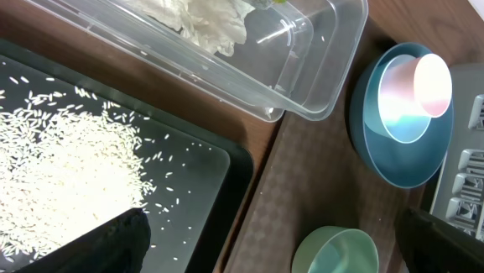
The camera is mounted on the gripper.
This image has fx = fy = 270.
Question: Which direction would be a mistaken instruction for sliding from the white tissue over to the pink cup in this image, right or left?
Answer: left

Question: Using clock directions with 12 straight ahead, is the mint-green bowl located at column 336, row 251 nearer 9 o'clock or 3 o'clock for someone behind the camera facing the same way?
Answer: 3 o'clock

Question: If this image were shown on a transparent display and viewed from its back, is the pink cup to the right or left of the white tissue?
Answer: left

Question: To push the large blue plate located at column 405, row 163 off the farther of the photo's left and right edges, which side of it do I poke, left or right?
Answer: right

Question: If the large blue plate located at column 405, row 163 were nudged toward the picture's centre line, which way would it travel, left or right?
Answer: left

Question: If a hook dragged the mint-green bowl located at column 336, row 251 horizontally until it reached the nearer side edge of the picture, would it move right or left?
Answer: right

